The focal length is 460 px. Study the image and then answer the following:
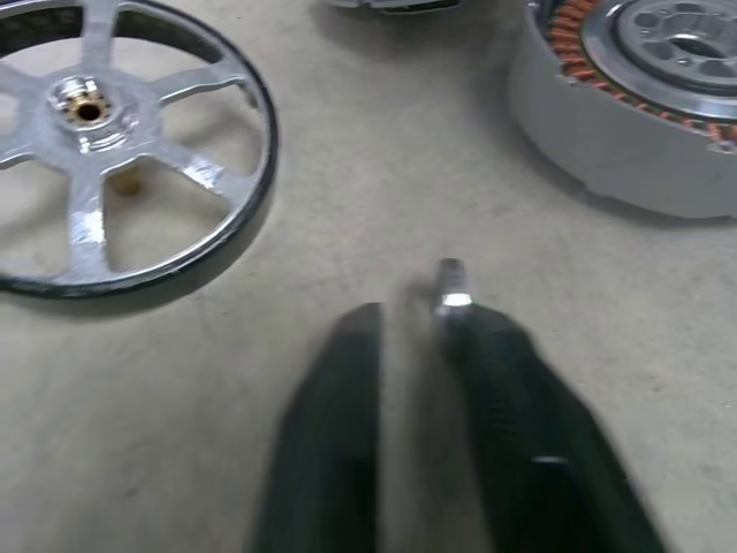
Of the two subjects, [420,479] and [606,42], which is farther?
[606,42]

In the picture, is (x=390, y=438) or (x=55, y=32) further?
(x=55, y=32)

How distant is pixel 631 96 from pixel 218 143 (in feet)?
0.350

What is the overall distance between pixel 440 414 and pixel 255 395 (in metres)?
0.038

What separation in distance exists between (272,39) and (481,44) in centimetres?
7.0

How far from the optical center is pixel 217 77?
108 mm

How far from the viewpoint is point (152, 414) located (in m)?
0.092

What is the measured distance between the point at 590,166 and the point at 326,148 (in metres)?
0.069

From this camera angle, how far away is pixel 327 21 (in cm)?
15.7

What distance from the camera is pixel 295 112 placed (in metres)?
0.135

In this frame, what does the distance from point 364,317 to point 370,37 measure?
10.5cm

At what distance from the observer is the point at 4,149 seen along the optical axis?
8.9 cm

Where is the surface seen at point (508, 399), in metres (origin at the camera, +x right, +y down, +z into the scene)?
(0.021, 0.018, 0.068)

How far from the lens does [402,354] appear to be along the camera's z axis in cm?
9.8

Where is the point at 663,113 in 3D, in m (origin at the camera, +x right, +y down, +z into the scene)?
(0.067, -0.037, 0.102)

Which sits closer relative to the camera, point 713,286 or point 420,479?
point 420,479

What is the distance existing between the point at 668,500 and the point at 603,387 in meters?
0.023

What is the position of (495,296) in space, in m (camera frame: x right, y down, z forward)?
(0.029, 0.004, 0.105)

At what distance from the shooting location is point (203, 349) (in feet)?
0.324

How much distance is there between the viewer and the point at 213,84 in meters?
0.108

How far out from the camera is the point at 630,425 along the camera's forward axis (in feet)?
0.303
